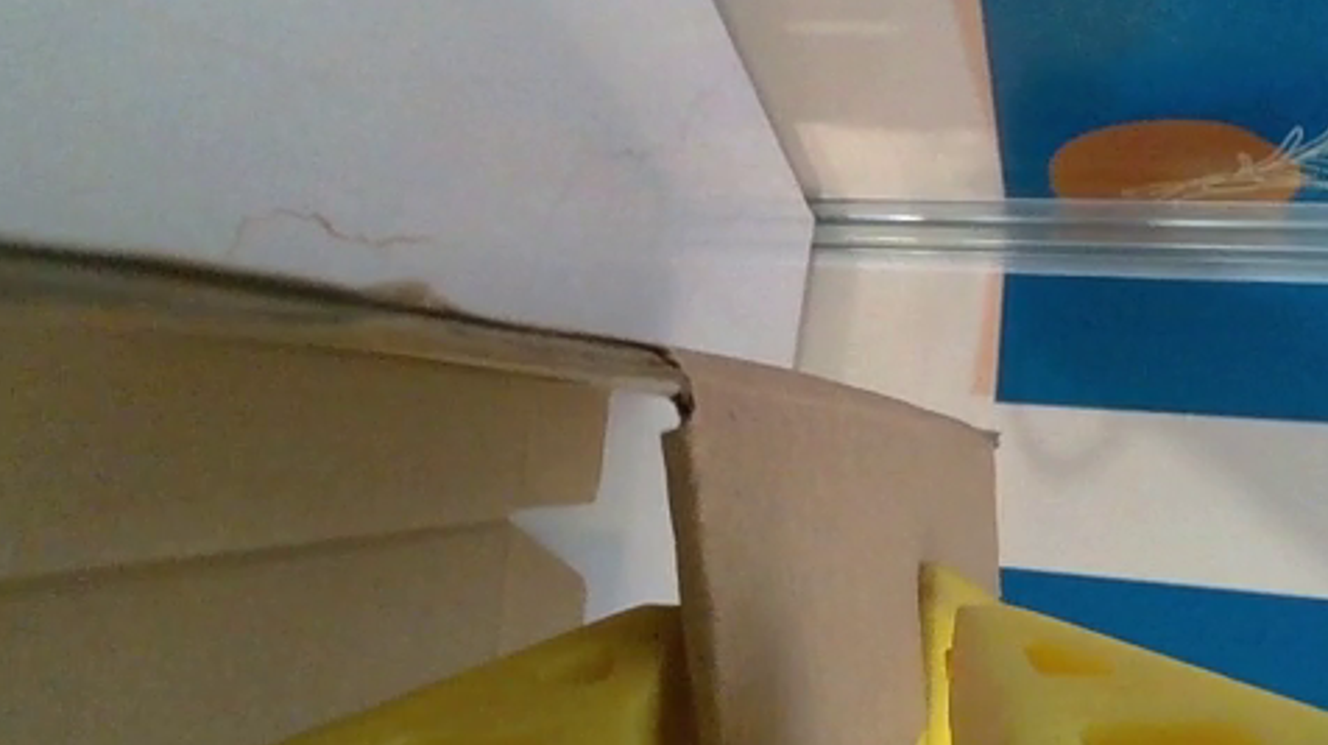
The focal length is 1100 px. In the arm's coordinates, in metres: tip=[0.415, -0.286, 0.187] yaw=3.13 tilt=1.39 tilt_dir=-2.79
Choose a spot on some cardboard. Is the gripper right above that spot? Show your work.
Cardboard: pixel (219, 498)
Going straight down, the gripper lands: left of the image
Error right in the image ≈ 0.104 m
Error up in the image ≈ -0.027 m
Image right, in the arm's axes = (cos(yaw), sin(yaw)) = (cos(3.13), sin(3.13)) = (-1.000, 0.012)
Image up, in the arm's axes = (-sin(yaw), cos(yaw)) = (-0.012, -1.000)
Move = error right · image right + error up · image up = 0.104 · (-1.000, 0.012) + (-0.027) · (-0.012, -1.000) = (-0.104, 0.028) m
Target = tip + move = (0.415, -0.286) + (-0.104, 0.028) = (0.311, -0.258) m
Distance to move = √((-0.104)² + 0.028²) = 0.108 m
Lined up (within 0.02 m)? 0.108 ≥ 0.02, so no
